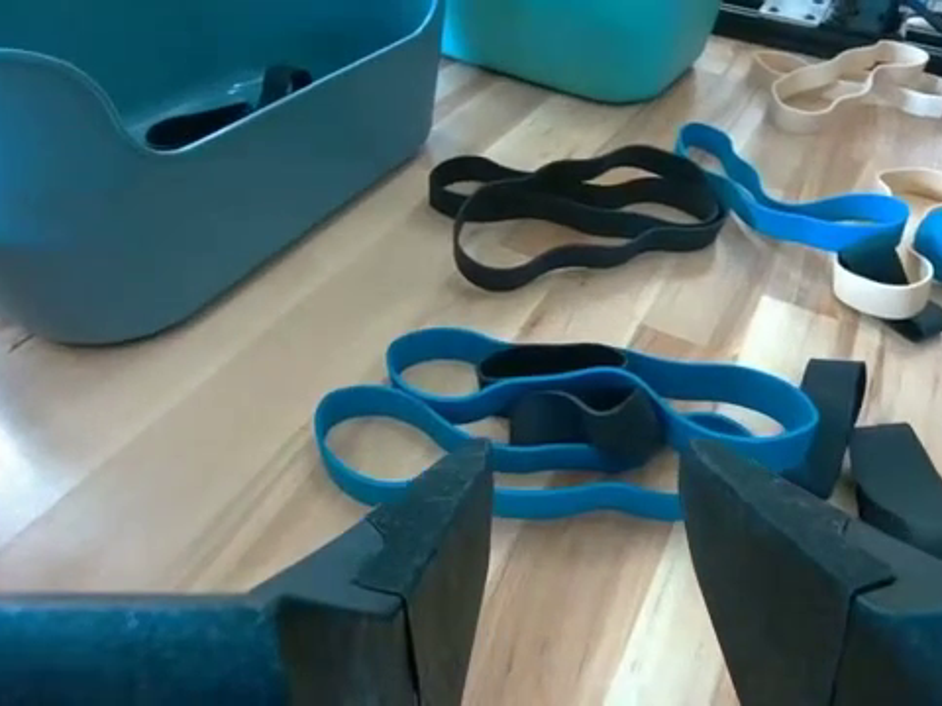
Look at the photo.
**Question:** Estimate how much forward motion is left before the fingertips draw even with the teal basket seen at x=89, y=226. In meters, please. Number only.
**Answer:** 0.109

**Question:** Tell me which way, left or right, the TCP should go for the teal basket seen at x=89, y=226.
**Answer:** left

